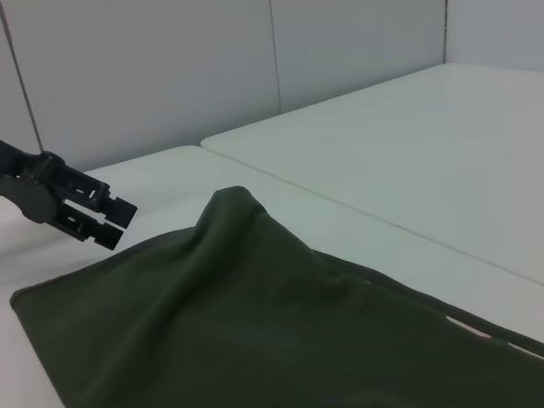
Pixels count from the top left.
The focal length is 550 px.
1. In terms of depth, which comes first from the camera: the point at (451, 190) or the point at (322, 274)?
The point at (322, 274)
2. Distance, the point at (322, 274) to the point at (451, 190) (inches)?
8.3 in
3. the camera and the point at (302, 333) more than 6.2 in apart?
Yes
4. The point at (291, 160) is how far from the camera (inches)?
28.2 in
